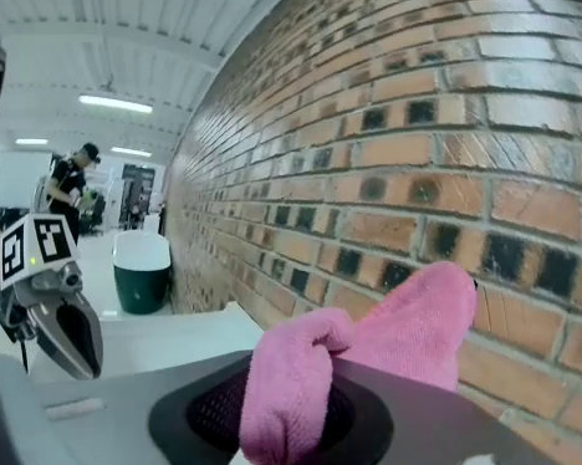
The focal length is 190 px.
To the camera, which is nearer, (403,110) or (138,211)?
(403,110)

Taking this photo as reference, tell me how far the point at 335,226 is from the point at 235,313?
1.282 feet

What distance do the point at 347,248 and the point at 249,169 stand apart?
43.1 cm

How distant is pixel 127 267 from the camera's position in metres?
1.337

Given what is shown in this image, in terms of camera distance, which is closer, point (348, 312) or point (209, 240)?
point (348, 312)

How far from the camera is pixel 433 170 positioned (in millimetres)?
203

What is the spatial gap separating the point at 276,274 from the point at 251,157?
0.386m

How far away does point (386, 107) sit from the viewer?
10.15 inches

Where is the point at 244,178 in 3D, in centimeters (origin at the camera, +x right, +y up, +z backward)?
(-15.0, 17.9, -60.0)

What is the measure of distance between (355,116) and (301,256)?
10.71 inches

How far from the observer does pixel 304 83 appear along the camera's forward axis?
1.392ft

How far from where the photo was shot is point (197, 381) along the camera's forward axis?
0.178 feet

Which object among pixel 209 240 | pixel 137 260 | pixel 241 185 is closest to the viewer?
pixel 241 185

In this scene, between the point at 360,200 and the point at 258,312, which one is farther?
the point at 258,312

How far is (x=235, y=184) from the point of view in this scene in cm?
64.9

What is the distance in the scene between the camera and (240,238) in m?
0.569

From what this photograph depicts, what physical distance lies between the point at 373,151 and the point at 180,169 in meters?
2.456

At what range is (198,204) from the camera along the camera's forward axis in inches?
42.70

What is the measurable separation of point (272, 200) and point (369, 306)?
1.050 ft

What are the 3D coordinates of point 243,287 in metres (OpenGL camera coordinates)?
(-0.141, -0.162, -0.525)

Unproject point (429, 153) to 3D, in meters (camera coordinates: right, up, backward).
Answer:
(0.176, 0.104, -0.208)

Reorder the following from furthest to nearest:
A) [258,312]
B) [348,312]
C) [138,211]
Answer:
[138,211] > [258,312] > [348,312]

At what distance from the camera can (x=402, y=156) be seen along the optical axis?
23.6 centimetres
